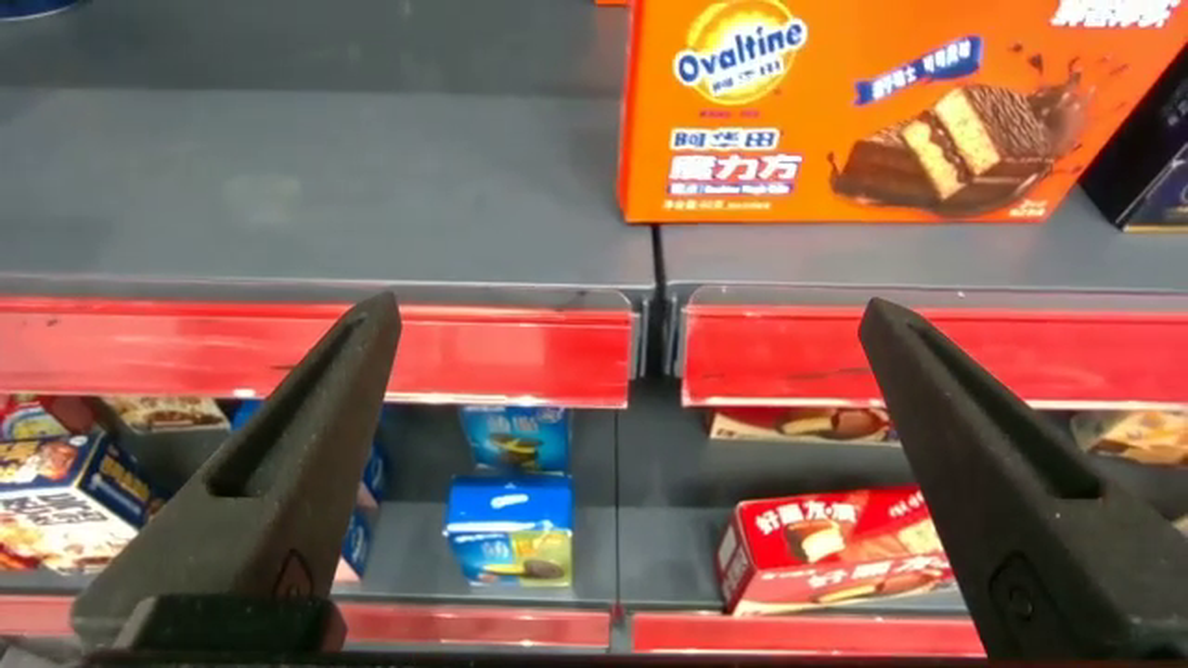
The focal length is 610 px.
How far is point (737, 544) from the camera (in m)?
0.51
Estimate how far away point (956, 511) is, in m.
0.09
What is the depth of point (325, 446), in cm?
8.9
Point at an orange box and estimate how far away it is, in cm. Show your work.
Location: (873, 112)
Opposite edges: (624, 111), (1133, 111)
Span in pixels = 1133 − 624 = 509 px
Real span ≈ 18.1 cm
Distance from the camera = focal length × real span ÷ span in pixels = 610 × 18.1 ÷ 509 = 21.7 cm
